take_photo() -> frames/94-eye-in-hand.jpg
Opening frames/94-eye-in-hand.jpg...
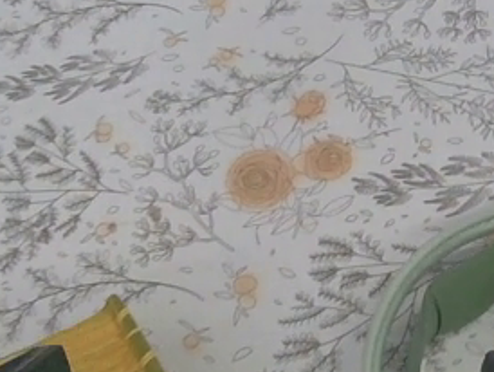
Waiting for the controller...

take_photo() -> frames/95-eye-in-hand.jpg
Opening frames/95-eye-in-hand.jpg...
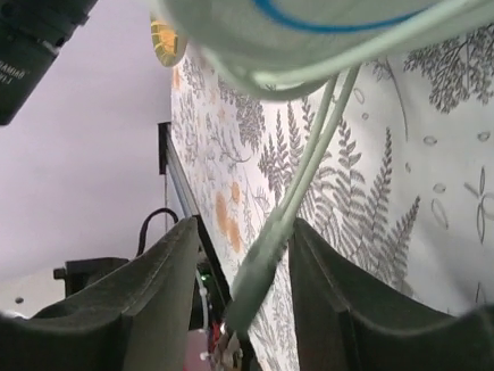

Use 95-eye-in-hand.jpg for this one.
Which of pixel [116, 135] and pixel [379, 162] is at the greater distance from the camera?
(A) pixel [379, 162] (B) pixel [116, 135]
(B) pixel [116, 135]
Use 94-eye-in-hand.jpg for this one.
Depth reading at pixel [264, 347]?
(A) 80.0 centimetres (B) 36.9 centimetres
(B) 36.9 centimetres
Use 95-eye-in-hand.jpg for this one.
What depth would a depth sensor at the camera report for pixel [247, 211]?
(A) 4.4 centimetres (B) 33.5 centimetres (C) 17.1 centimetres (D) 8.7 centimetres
(B) 33.5 centimetres
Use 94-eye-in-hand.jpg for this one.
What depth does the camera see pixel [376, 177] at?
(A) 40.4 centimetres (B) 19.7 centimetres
(A) 40.4 centimetres
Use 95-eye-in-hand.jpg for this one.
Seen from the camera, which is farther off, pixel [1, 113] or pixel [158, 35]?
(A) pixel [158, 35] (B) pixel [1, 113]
(A) pixel [158, 35]
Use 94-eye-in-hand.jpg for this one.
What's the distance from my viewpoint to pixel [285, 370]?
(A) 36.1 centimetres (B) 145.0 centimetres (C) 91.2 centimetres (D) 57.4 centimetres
(A) 36.1 centimetres
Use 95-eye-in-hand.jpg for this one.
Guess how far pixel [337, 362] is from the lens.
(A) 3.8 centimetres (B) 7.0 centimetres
(B) 7.0 centimetres
